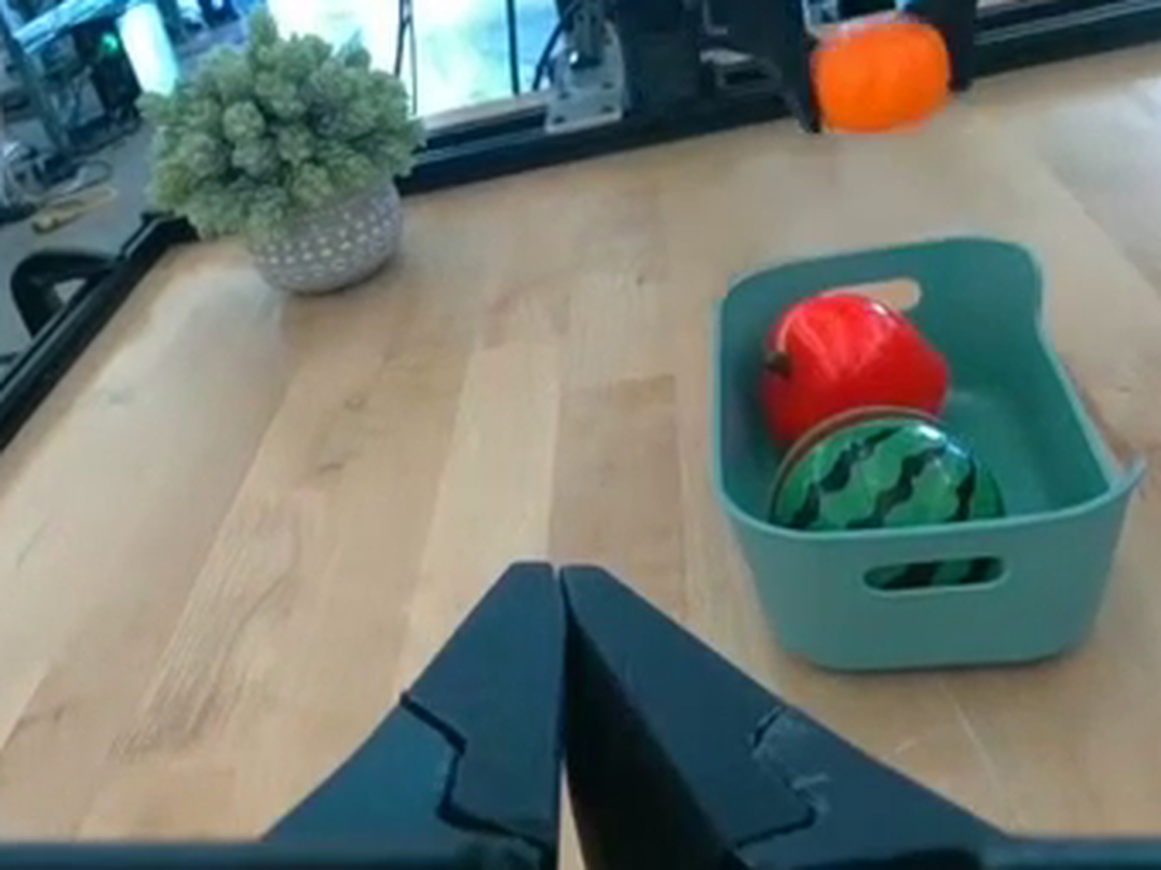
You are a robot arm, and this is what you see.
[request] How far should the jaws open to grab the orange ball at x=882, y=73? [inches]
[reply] 1.9 inches
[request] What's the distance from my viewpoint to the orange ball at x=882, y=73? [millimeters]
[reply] 405 millimeters
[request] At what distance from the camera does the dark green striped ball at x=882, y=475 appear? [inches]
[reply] 11.5 inches
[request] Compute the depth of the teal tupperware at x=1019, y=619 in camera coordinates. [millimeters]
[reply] 287 millimeters
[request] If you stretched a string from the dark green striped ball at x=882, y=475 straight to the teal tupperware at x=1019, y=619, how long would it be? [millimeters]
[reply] 51 millimeters
